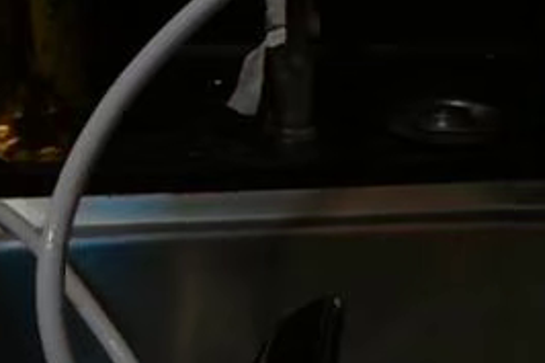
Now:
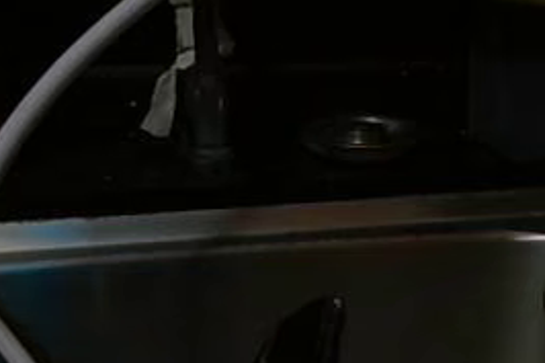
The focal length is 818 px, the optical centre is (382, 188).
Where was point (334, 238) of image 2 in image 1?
[419, 223]
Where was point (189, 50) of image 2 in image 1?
[280, 28]
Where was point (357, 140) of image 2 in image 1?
[442, 123]
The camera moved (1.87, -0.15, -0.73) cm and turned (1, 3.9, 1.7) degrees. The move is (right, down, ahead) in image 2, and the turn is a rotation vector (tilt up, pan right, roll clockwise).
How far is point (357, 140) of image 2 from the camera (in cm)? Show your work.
In image 1: (442, 123)
Lens distortion: small
With the camera's turn undone = (442, 123) rotated by (-1, -3.9, -1.7) degrees = (384, 137)
Parallax in x = 384 - 357 = 27 px
Pixels from centre = 384 - 382 = 2 px
Depth = (focal length * move right - pixels from centre * move ahead) / parallax = (818 * 1.87 - 2 * (-0.73)) / 27 = (1529.66 - (-1.46)) / 27 = 1531.12 / 27 = 56.7 cm
